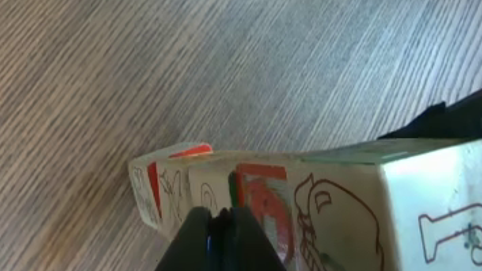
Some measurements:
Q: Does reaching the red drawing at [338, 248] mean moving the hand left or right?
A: right
